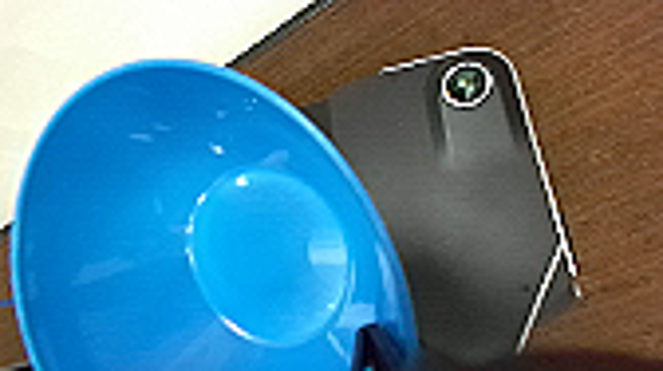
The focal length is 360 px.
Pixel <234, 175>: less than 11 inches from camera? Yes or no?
Yes

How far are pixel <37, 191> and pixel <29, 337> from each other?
2.5 inches

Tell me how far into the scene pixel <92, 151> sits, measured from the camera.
6.7 inches

